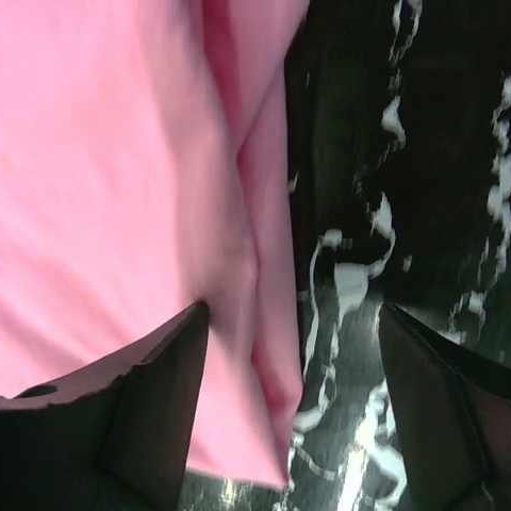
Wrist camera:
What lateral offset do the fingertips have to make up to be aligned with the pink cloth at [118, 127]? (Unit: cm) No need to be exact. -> 6 cm left.
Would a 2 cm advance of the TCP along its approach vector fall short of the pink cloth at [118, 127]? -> Yes.
